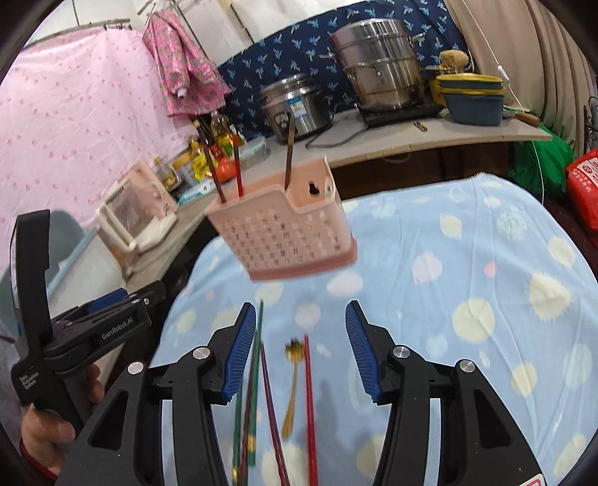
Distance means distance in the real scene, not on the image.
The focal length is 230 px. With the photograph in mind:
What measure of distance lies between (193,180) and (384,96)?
2.646ft

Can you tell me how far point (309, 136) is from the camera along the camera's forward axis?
0.826 metres

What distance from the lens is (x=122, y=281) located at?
0.485 m

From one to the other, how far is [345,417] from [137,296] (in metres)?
0.216

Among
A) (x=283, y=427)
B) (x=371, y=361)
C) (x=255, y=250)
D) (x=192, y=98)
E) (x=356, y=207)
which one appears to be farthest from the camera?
(x=192, y=98)

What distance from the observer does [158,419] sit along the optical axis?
0.175ft

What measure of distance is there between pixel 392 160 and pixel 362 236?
39.9cm

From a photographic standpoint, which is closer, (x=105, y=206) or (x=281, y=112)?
(x=105, y=206)

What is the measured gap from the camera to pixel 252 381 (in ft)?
0.808

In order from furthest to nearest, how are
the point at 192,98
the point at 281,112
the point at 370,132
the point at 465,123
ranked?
1. the point at 192,98
2. the point at 281,112
3. the point at 370,132
4. the point at 465,123

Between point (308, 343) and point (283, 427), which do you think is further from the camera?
point (308, 343)

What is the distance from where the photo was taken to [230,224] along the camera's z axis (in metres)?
0.318

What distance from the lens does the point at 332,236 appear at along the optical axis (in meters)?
0.304

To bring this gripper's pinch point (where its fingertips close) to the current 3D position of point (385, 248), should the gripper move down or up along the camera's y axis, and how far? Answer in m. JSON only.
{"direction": "up", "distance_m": 0.041}

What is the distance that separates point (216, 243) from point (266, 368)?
0.360 m

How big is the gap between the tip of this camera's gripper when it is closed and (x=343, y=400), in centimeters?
13.6

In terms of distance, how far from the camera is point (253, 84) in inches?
36.37

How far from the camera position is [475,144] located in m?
0.495

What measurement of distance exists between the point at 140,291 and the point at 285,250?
20.4 cm

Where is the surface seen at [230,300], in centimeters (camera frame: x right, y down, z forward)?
(-12.1, 8.3, 37.9)

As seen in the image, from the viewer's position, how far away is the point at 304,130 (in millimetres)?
800

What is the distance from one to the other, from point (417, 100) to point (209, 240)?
0.859 metres

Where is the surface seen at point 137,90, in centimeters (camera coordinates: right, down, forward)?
(-78.9, -78.0, 70.0)

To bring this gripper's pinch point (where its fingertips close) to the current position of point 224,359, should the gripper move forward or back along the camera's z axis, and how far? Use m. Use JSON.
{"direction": "back", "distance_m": 0.054}

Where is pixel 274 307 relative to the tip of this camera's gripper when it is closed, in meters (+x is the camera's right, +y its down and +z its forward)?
(-0.039, 0.044, 0.198)

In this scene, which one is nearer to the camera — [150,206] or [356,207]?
[356,207]

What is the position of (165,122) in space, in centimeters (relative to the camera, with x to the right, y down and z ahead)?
(-67.2, -64.5, 87.9)
